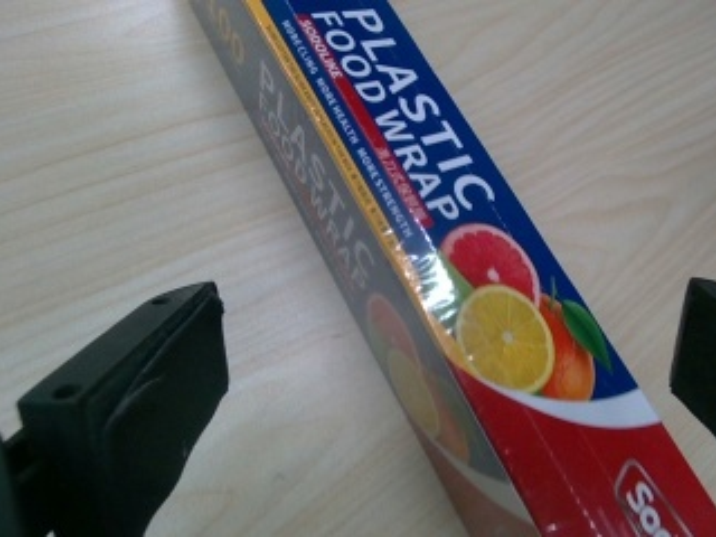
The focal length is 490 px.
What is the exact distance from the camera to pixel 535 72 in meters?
0.25

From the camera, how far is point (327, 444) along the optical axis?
16.7 cm

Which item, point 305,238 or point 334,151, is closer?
point 334,151

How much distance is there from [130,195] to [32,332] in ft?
0.19

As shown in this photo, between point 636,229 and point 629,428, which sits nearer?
point 629,428

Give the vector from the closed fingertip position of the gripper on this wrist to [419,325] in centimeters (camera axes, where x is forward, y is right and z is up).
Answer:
(2.5, -0.2, -0.9)

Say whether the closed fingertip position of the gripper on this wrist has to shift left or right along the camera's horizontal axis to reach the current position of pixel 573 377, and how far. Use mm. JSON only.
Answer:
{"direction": "right", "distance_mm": 41}

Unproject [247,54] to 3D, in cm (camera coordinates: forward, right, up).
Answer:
(18.2, -4.0, 7.9)

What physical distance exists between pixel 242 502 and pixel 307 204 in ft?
0.34

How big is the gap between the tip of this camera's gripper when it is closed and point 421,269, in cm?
2.5

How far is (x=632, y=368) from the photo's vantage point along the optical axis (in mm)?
197

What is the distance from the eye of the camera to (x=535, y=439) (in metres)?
0.12

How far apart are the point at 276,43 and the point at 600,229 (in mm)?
164

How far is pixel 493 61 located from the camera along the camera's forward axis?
0.25 metres

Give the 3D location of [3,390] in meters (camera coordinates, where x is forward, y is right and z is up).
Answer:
(0.158, -0.108, -0.037)

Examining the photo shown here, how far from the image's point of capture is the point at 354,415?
6.77 inches

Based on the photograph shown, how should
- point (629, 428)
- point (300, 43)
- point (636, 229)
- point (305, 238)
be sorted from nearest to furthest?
point (629, 428), point (300, 43), point (305, 238), point (636, 229)

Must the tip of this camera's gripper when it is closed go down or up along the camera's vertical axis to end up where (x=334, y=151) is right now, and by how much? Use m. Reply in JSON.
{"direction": "up", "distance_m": 0.043}

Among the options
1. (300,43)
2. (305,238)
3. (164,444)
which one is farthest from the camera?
(305,238)

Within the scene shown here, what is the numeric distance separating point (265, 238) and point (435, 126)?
78 mm

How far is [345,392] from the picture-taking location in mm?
174

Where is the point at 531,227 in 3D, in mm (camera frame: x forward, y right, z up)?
(151, 55, 13)

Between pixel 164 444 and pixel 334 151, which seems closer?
pixel 164 444

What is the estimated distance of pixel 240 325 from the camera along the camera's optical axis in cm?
17.7

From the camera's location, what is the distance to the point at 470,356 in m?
0.13
